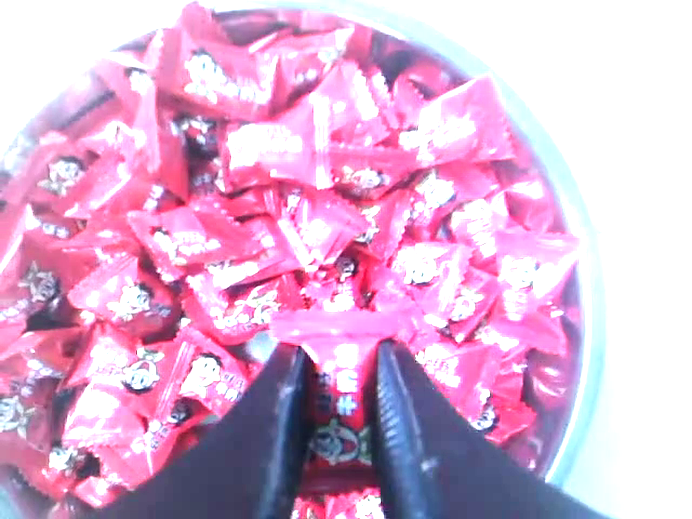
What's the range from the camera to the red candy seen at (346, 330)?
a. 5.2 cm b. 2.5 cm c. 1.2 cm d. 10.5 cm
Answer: d. 10.5 cm
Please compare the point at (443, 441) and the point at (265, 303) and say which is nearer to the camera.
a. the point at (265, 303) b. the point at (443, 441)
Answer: b. the point at (443, 441)
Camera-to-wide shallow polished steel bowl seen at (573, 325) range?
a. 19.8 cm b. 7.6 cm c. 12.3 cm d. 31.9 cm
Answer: a. 19.8 cm
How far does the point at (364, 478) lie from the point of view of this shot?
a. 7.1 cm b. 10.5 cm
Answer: b. 10.5 cm
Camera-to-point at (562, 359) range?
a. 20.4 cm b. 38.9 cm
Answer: a. 20.4 cm
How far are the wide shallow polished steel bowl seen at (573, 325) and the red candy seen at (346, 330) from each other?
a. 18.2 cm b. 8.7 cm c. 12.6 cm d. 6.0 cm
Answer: c. 12.6 cm
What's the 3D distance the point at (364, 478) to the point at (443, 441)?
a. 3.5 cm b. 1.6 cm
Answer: a. 3.5 cm
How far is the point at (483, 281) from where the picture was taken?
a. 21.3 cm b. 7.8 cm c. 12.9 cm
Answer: a. 21.3 cm
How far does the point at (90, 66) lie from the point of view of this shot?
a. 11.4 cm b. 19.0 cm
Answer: b. 19.0 cm
